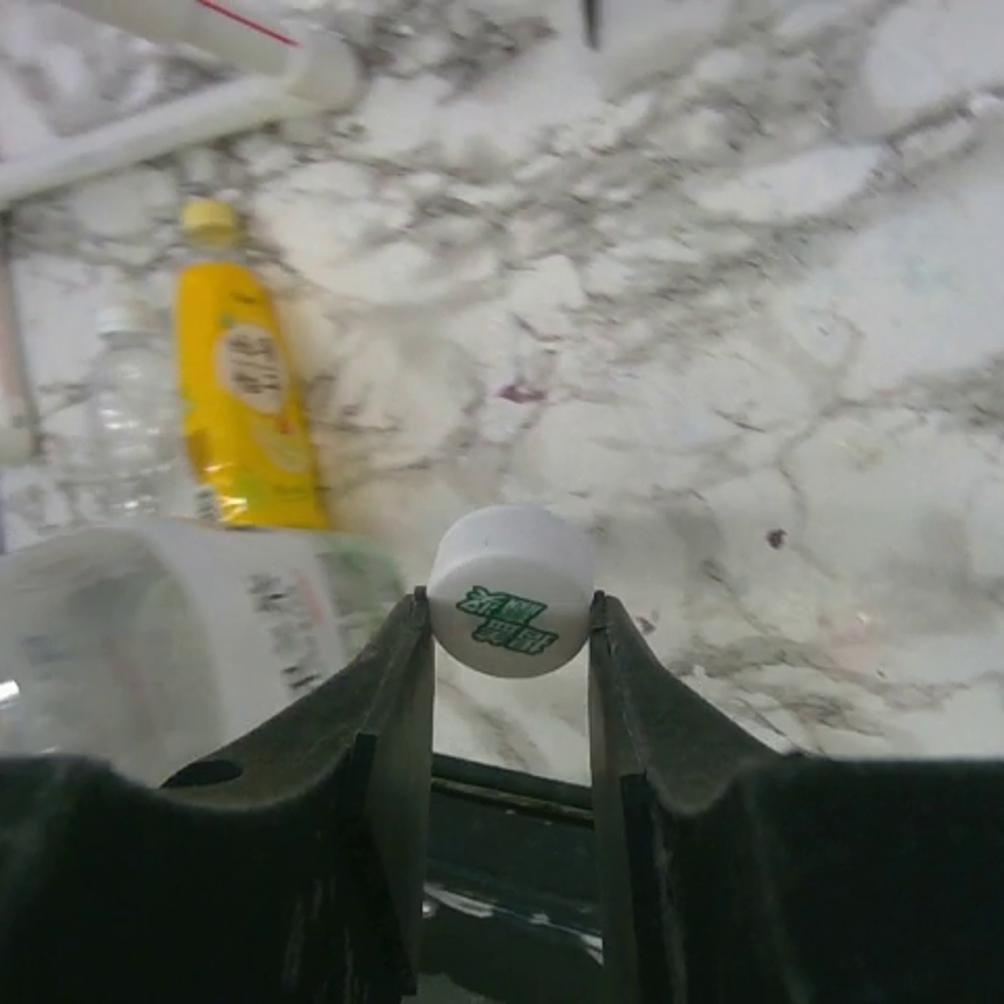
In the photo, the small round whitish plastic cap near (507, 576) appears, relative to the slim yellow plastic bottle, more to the right.
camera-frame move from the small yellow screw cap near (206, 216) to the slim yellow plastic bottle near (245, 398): 35 millimeters to the right, 110 millimeters down and 29 millimeters back
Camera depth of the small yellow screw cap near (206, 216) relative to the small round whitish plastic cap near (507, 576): farther.
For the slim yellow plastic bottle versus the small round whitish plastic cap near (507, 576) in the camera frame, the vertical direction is up.
